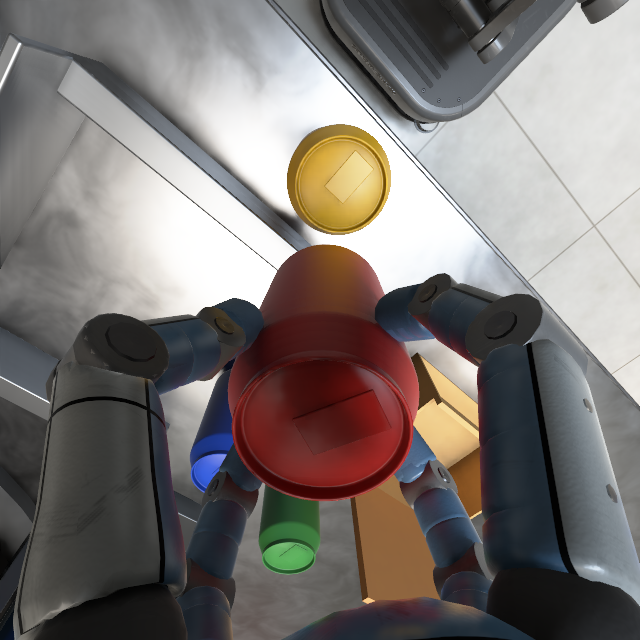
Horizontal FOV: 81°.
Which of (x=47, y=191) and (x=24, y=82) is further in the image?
(x=47, y=191)

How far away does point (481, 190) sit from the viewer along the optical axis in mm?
1157

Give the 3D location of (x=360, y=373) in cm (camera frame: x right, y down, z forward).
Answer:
(1.1, 1.4, 9.7)

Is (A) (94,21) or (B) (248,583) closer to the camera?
(A) (94,21)

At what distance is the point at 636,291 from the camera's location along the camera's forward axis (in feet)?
4.368

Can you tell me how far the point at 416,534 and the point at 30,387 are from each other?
39.0cm

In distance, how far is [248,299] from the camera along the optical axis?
35.6cm

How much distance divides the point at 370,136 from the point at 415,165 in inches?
4.81

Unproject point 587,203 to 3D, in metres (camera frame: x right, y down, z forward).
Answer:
(0.852, -0.371, 1.185)

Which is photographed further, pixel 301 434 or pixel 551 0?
pixel 551 0

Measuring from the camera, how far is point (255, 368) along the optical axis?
10.0 cm

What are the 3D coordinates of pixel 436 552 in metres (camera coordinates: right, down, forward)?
(0.033, 0.067, 0.107)

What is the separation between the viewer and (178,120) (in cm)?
28.6

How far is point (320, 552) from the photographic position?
1.770 ft

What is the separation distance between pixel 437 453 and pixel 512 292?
214 millimetres

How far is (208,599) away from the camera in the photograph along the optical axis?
9.3cm

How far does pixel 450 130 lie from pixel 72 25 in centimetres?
104.6

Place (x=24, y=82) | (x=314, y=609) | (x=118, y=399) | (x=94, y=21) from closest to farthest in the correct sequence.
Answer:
(x=118, y=399) → (x=24, y=82) → (x=94, y=21) → (x=314, y=609)

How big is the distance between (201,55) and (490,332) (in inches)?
11.90

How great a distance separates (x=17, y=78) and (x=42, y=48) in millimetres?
21

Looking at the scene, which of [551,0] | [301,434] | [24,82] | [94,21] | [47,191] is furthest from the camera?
[551,0]

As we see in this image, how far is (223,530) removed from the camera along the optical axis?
11.0cm

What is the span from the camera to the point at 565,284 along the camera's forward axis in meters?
1.310
